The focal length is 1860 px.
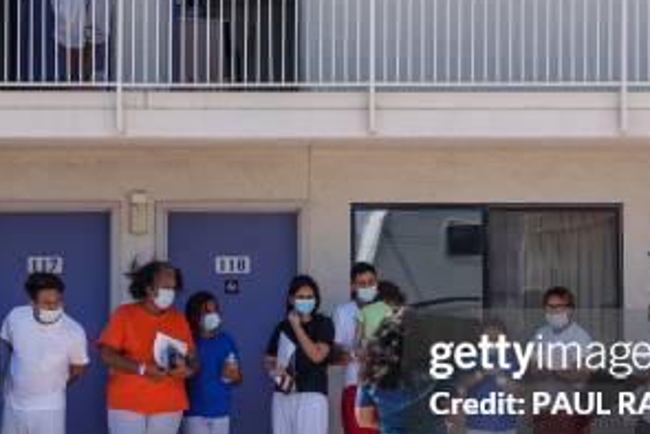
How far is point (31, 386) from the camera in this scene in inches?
512

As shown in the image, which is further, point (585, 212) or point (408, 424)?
point (585, 212)

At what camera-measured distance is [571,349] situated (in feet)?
46.6

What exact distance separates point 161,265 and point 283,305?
1730mm

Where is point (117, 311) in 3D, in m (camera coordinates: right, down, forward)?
(-1.46, 0.67, 13.14)

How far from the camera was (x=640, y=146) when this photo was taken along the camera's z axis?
1458 centimetres

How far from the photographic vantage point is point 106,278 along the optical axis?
1460 cm

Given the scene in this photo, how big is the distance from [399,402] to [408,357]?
30 centimetres

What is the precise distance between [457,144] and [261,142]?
155 centimetres

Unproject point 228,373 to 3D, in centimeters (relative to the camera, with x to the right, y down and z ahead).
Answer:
(-69, 112, 1332)

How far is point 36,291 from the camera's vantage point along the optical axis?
513 inches

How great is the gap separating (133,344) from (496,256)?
3.22 m

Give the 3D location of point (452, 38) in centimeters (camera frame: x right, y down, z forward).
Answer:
(100, -140, 1466)

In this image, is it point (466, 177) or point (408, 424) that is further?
point (466, 177)

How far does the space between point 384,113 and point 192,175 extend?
1.84m

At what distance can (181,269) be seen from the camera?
14.6 metres

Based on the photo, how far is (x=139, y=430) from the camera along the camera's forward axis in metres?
13.1

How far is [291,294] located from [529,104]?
2213 millimetres

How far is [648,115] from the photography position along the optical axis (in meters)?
13.6

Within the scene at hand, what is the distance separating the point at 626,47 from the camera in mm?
14164
